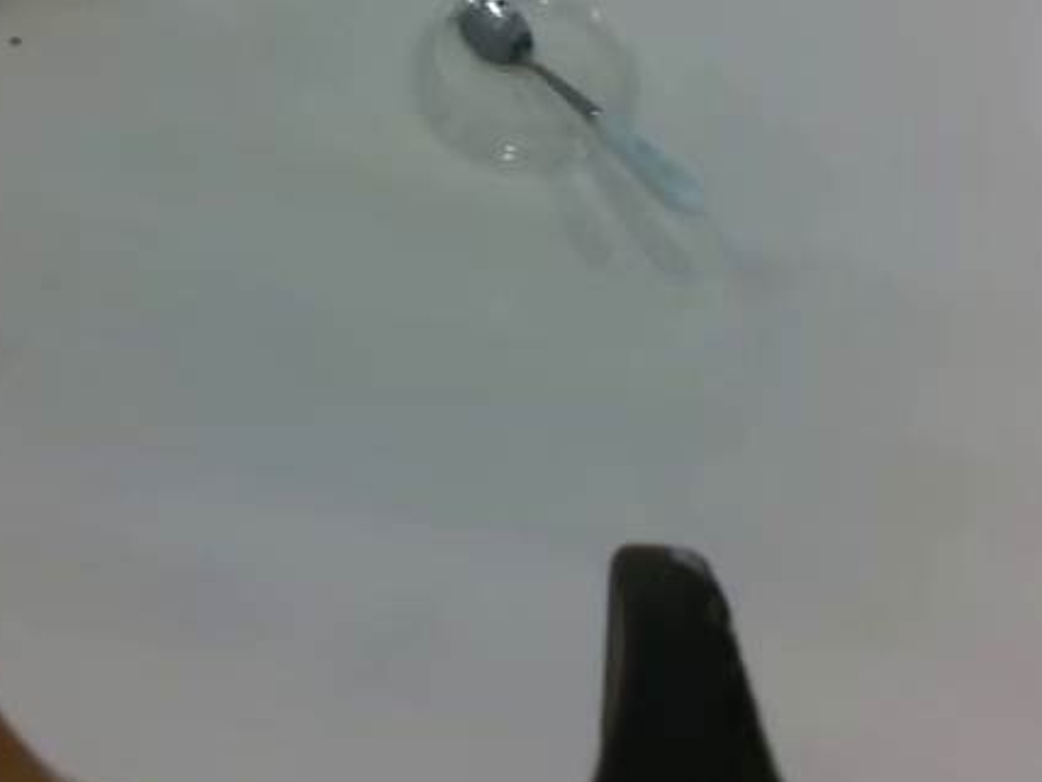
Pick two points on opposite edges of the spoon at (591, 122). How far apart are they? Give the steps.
True span ≈ 12.5 cm
Opposite edges: (466, 4), (687, 213)
Apparent span = √((687 − 466)² + (213 − 4)²) = 304 px
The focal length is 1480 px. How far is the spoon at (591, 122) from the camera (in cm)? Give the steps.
Depth = focal length × true span / apparent span = 1480 × 12.5 / 304 = 60.9 cm
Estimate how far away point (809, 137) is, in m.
0.566
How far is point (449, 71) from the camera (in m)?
0.583
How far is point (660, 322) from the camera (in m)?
0.524
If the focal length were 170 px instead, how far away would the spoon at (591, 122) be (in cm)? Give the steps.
Depth = focal length × true span / apparent span = 170 × 12.5 / 304 = 7.0 cm
